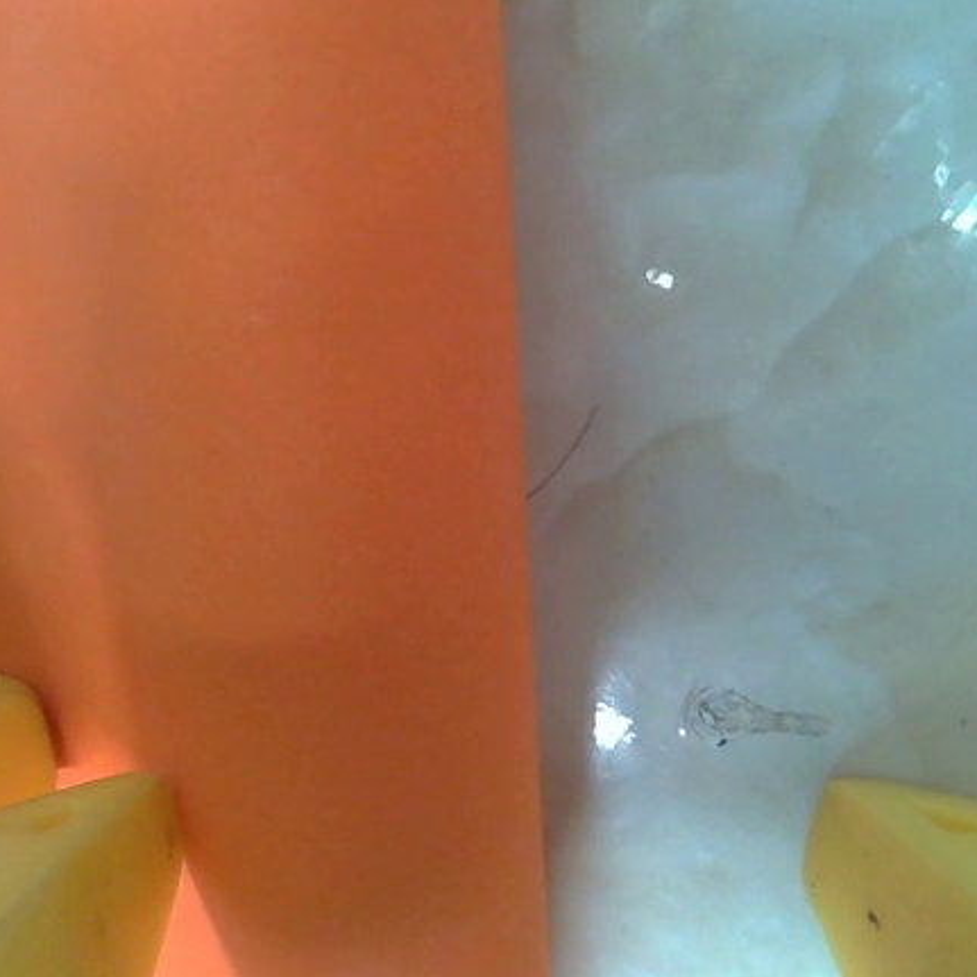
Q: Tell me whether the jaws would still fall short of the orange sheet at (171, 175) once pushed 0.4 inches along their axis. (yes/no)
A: Yes.
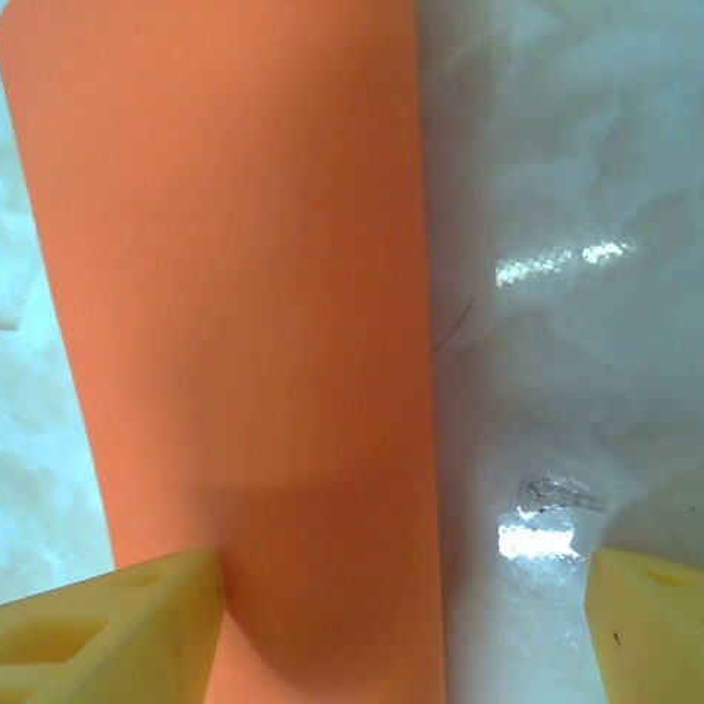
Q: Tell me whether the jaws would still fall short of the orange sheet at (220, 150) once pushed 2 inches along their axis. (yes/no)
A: No.
